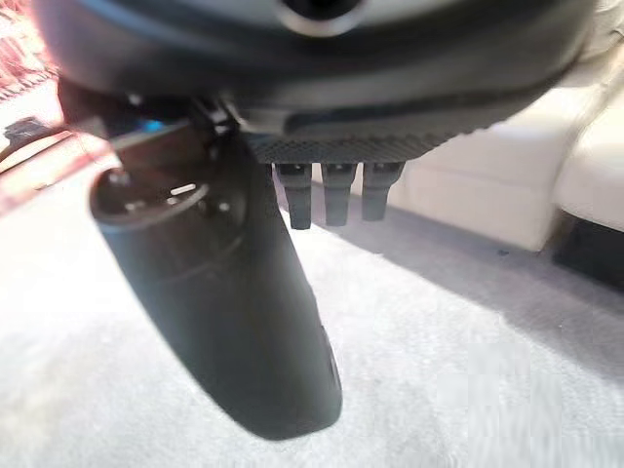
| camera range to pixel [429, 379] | 52.0 centimetres |
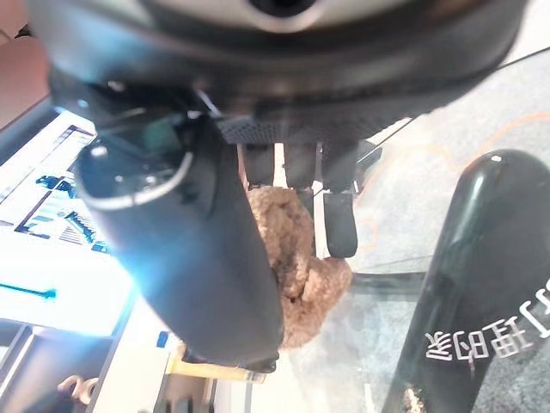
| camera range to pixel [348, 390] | 68.1 centimetres |
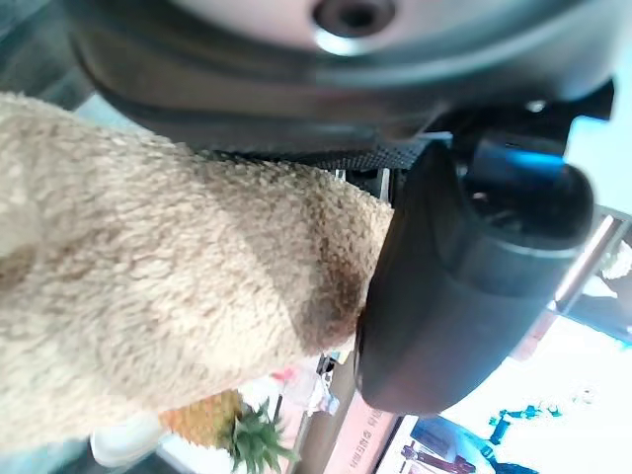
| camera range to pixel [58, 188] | 6.1 centimetres |
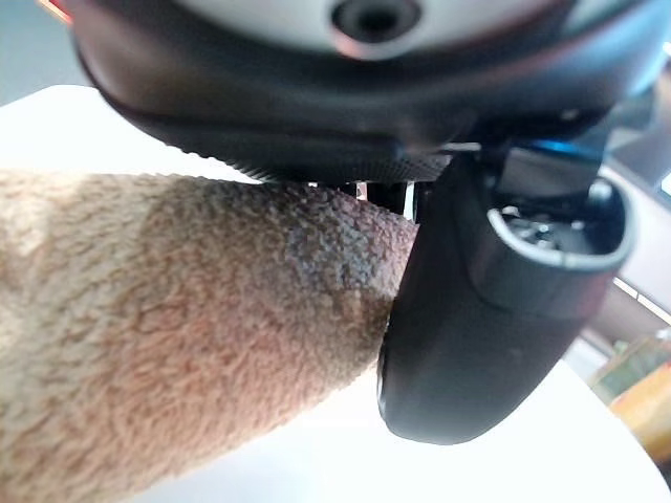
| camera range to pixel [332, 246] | 7.6 centimetres |
